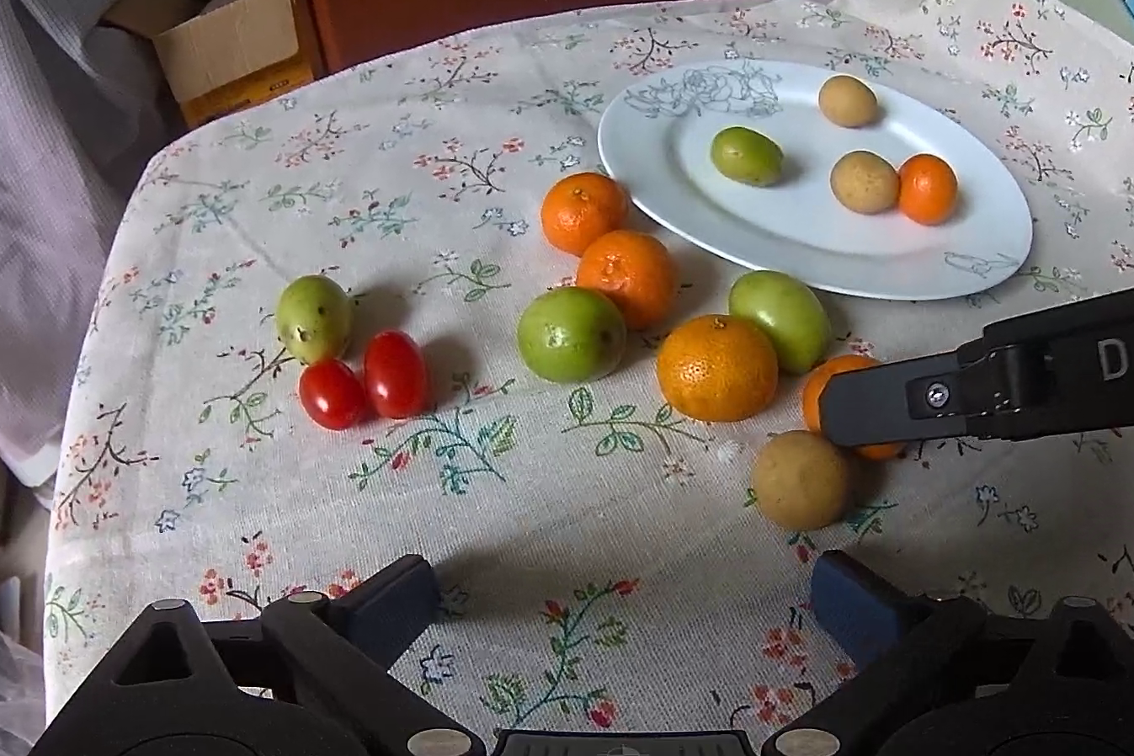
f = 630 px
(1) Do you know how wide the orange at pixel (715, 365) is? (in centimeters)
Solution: 3.5 cm
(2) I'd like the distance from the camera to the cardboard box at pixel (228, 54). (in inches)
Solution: 14.8 in
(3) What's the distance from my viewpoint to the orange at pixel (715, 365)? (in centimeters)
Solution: 17.0 cm
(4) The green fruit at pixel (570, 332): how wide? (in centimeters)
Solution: 3.2 cm
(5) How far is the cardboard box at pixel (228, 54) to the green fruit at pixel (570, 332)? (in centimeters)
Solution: 45.5 cm
